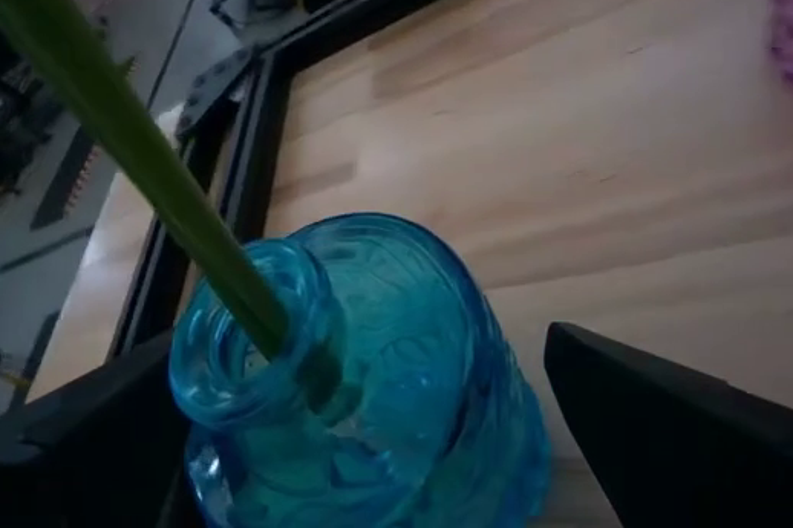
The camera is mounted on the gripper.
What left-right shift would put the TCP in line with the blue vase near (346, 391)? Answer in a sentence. For the fingers to line up with the blue vase near (346, 391), the hand should shift 0.8 cm to the left.
